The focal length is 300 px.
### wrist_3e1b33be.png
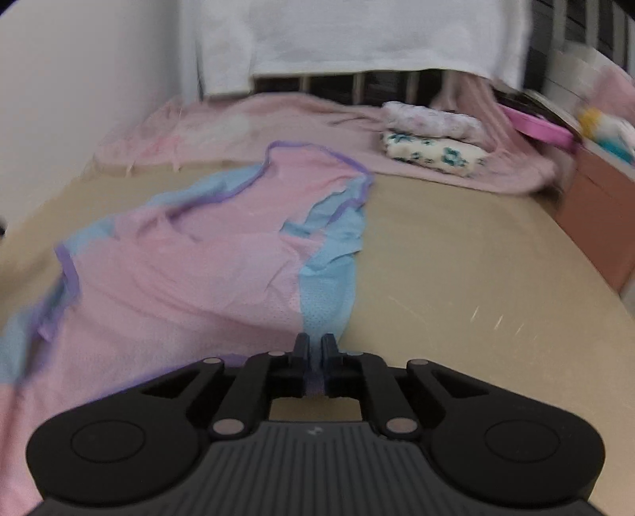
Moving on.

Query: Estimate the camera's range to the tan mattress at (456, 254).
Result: 26.9 centimetres
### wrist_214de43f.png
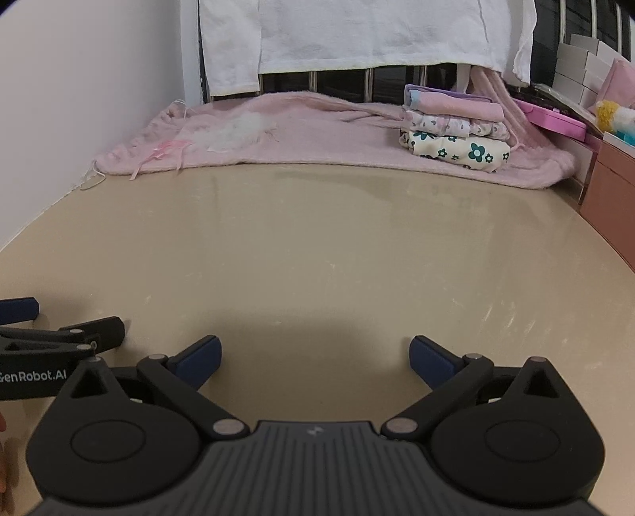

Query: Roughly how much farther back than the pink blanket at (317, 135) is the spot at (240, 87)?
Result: 9.5 centimetres
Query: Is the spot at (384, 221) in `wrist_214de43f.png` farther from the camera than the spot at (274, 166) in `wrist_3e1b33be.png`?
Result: no
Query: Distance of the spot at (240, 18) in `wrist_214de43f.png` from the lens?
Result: 45.3 centimetres
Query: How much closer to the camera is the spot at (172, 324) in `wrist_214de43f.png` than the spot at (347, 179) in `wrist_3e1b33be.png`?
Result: 21.2 centimetres
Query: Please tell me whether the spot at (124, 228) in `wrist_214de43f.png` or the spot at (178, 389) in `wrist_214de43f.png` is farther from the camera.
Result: the spot at (124, 228) in `wrist_214de43f.png`
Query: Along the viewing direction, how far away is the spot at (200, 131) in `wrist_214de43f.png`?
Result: 50.3 centimetres
